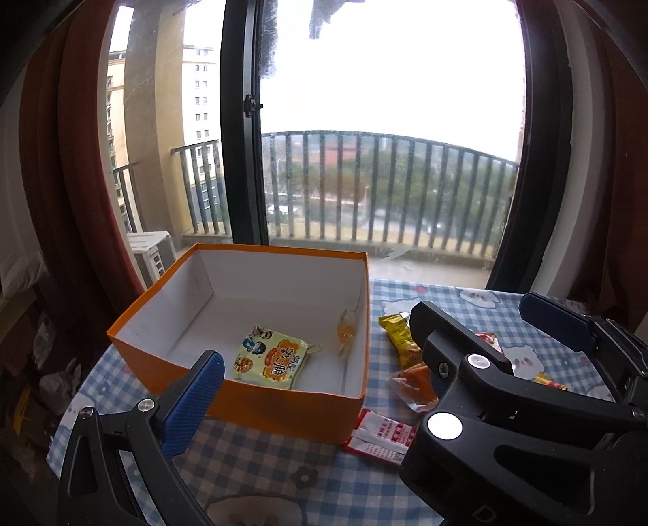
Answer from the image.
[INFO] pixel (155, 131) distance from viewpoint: 61 in
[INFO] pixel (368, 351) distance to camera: 9 in
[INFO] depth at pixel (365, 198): 25 in
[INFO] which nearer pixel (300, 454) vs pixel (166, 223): Pixel (300, 454)
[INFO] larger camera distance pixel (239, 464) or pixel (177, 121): Pixel (177, 121)
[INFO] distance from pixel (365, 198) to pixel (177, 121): 86 in
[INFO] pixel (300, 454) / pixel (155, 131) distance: 100 in
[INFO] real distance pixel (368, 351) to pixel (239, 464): 8 in
